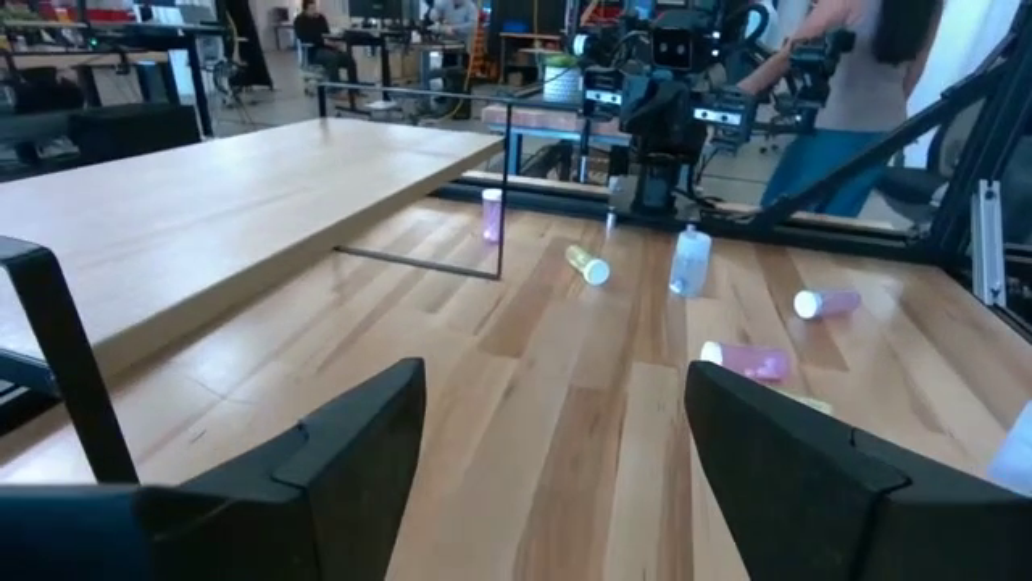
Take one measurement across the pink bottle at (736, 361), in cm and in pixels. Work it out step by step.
Physical size ~ 7.1 cm
Endpoints: (700, 357), (790, 367)
Size in the image = sqrt((790 - 700)**2 + (367 - 357)**2) = 91 px
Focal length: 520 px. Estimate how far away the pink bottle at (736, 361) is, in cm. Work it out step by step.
Depth = focal length * physical size / size in the image = 520 * 7.1 / 91 = 40.6 cm
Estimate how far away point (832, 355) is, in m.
0.44
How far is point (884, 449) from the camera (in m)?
0.07
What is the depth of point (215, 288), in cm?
19.0
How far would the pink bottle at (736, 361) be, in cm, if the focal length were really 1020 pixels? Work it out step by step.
Depth = focal length * physical size / size in the image = 1020 * 7.1 / 91 = 79.6 cm
